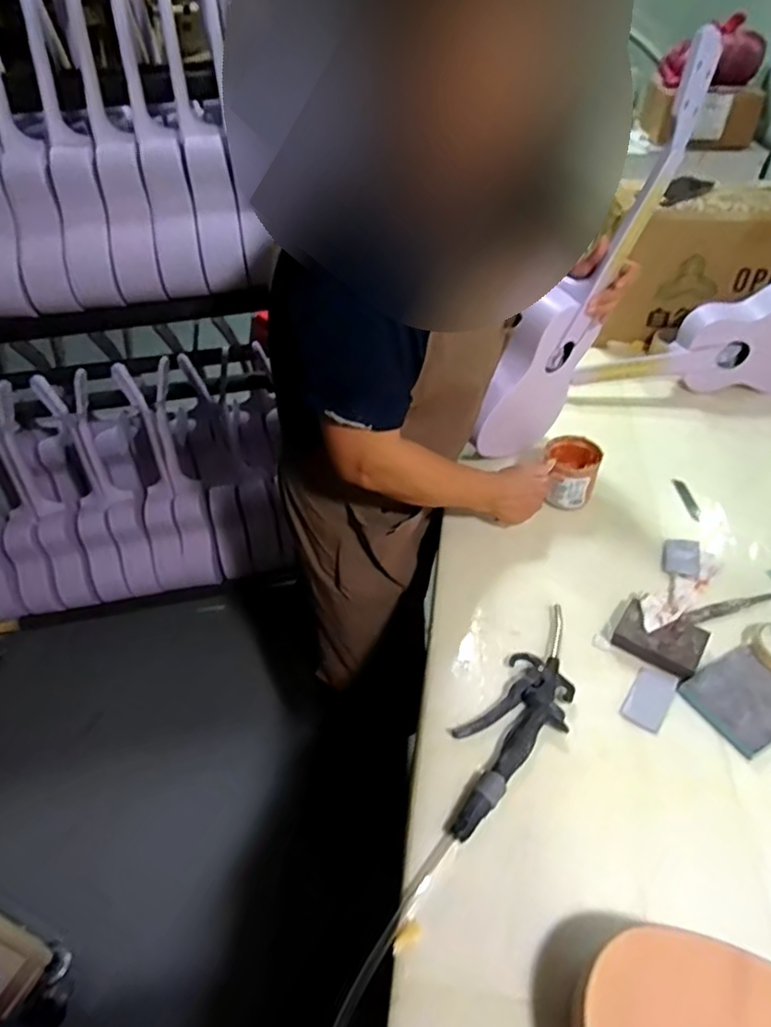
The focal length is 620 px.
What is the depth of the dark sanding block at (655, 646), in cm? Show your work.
Edges: (617, 621), (700, 661)
Real size ≈ 11.3 cm
Apparent size = √((700 - 617)² + (661 - 621)²) = 92 px
Distance = focal length × real size / apparent size = 620 × 11.3 / 92 = 76.2 cm
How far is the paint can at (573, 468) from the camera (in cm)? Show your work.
Edges: (573, 435), (573, 510)
Real size ≈ 11.5 cm
Apparent size = 510 - 435 = 75 px
Distance = focal length × real size / apparent size = 620 × 11.5 / 75 = 95.1 cm
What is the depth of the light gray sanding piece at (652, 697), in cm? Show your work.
Edges: (662, 672), (636, 726)
Real size ≈ 6.9 cm
Apparent size = √((662 - 636)² + (726 - 672)²) = 60 px
Distance = focal length × real size / apparent size = 620 × 6.9 / 60 = 71.3 cm
